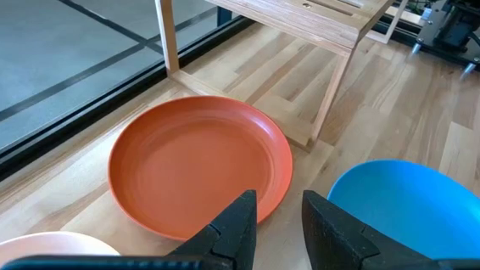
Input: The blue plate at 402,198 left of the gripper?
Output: nope
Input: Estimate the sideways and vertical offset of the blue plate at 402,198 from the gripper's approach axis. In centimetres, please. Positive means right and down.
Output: 16.0, 10.3
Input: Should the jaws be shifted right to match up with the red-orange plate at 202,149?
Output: nope
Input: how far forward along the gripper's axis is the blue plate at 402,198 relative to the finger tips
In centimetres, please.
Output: 19.1
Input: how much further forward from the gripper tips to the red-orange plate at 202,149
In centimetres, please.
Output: 22.5
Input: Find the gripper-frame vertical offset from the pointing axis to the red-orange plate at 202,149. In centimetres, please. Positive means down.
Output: 5.4
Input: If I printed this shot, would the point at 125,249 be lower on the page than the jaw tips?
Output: yep
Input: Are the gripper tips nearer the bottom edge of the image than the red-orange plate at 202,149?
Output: yep
